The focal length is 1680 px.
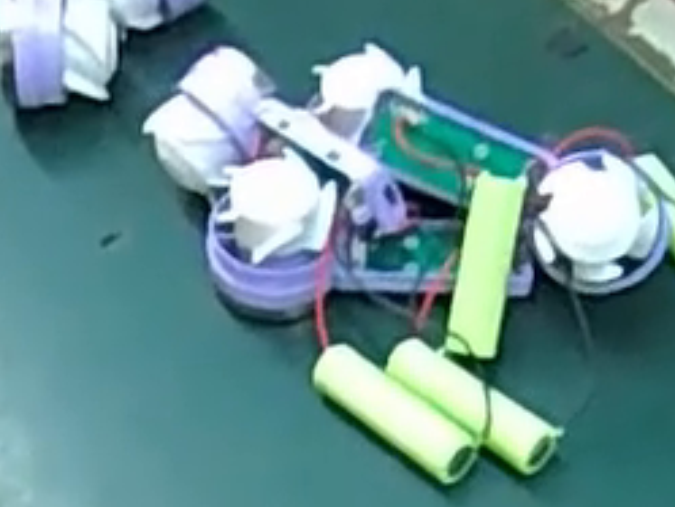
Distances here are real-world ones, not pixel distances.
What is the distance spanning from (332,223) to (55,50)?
133 millimetres

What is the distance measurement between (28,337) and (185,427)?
66mm

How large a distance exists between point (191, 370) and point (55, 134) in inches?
4.65

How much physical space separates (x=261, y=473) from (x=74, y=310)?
94 mm

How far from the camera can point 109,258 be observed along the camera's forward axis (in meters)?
0.53

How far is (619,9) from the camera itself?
0.58m

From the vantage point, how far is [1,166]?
0.56 m

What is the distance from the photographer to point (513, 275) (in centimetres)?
48.3

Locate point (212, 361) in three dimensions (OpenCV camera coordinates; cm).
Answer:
(-3.6, 3.2, 49.1)

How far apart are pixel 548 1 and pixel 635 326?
0.490 feet

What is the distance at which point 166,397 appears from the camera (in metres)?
0.48

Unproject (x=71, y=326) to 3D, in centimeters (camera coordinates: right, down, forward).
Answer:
(-8.1, 2.2, 51.1)

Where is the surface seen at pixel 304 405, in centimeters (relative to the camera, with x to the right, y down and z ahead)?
(-0.9, 4.3, 47.2)

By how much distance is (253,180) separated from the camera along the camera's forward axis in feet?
1.60

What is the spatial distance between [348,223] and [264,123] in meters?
0.04

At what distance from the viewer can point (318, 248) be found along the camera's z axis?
1.588ft

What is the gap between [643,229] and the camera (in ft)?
1.50

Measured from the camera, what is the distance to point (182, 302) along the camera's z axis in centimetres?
50.6
